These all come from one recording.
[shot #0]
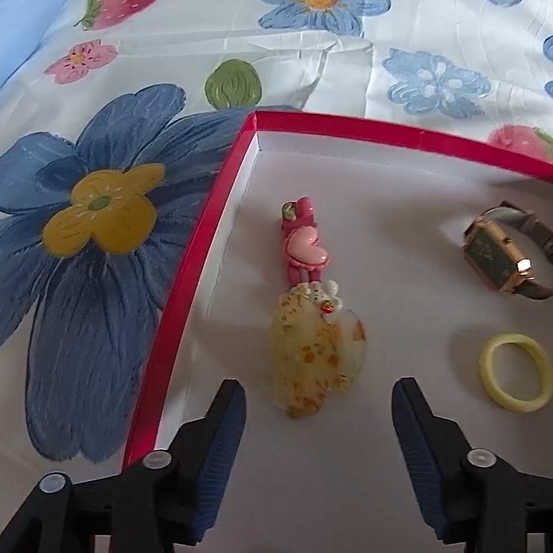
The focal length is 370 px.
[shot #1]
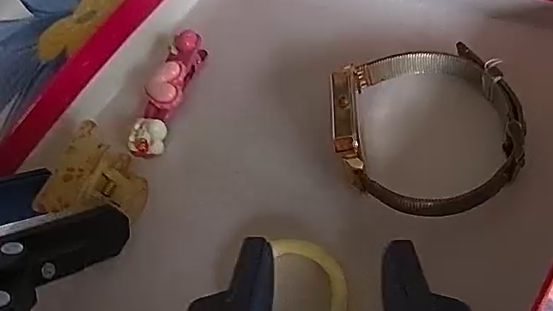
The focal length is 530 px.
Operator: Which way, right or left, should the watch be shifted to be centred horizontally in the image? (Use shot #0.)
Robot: left
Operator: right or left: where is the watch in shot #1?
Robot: right
